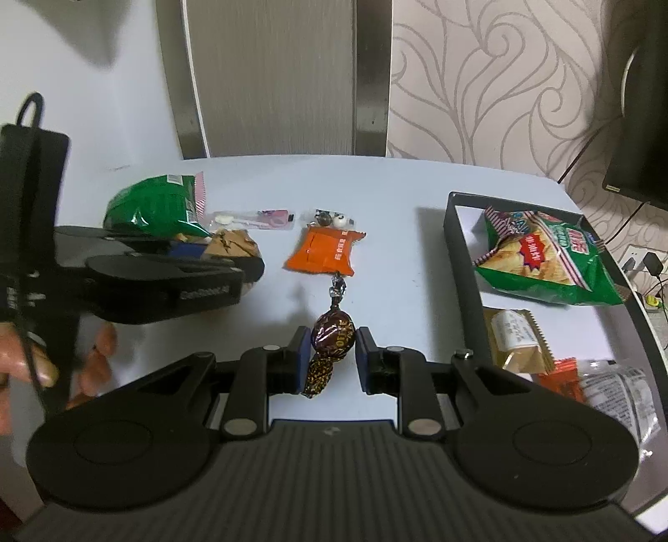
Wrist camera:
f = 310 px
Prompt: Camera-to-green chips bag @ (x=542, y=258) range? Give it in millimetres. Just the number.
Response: 193

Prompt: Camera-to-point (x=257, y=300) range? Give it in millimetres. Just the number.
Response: 239

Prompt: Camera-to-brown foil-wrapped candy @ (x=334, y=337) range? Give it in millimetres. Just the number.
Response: 139

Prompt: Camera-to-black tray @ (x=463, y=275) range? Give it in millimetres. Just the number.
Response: 224

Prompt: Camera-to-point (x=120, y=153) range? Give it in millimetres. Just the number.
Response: 557

